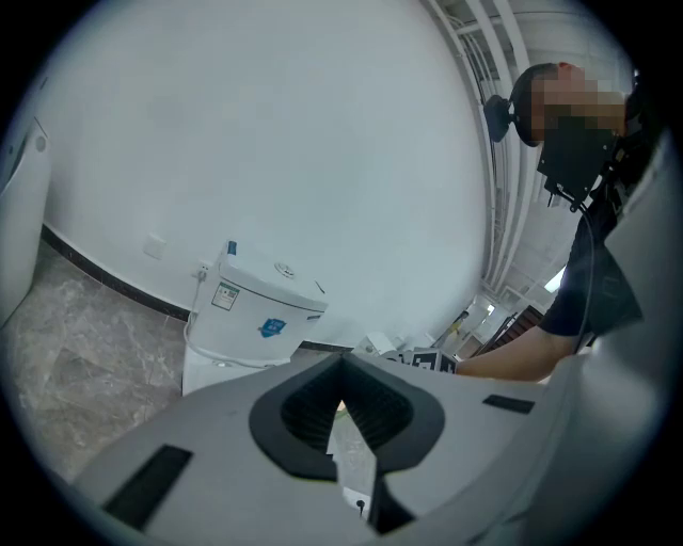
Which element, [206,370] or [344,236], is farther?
[344,236]

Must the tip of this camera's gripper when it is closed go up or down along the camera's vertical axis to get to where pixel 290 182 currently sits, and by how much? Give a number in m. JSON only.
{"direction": "up", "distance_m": 0.522}

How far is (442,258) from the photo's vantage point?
6.524ft

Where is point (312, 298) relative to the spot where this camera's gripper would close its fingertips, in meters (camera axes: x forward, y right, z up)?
(0.501, -0.130, -0.045)

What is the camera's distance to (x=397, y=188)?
1.096 meters

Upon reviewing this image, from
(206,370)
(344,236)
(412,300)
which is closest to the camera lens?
(206,370)

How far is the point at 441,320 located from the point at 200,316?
14.340 ft

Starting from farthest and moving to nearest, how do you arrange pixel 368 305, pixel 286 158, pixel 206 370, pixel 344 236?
pixel 368 305
pixel 344 236
pixel 286 158
pixel 206 370

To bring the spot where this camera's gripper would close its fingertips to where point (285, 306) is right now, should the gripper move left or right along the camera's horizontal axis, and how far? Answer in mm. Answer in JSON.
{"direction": "left", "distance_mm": 210}

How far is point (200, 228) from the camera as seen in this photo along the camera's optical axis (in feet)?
2.086

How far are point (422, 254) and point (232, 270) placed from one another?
176.0cm

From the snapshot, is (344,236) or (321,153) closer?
(321,153)

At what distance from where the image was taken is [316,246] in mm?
1027

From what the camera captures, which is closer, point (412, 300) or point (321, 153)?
point (321, 153)

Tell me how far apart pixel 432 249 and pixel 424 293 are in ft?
2.467

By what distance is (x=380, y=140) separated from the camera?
835 mm

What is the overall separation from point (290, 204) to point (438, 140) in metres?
1.353

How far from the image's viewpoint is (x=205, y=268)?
0.743 meters

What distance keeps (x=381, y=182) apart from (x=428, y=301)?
2.108 meters

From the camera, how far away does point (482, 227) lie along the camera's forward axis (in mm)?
2378

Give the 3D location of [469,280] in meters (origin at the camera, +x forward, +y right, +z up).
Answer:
(3.306, 3.020, -0.202)

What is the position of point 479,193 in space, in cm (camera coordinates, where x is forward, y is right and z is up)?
(180.3, 199.6, 116.6)

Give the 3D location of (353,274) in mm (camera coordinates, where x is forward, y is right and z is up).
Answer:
(1314, 83, -16)

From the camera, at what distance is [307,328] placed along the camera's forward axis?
2.148ft

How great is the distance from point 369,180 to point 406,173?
35.1cm

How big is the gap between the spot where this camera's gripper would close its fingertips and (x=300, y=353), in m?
1.602

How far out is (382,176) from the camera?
3.242 ft
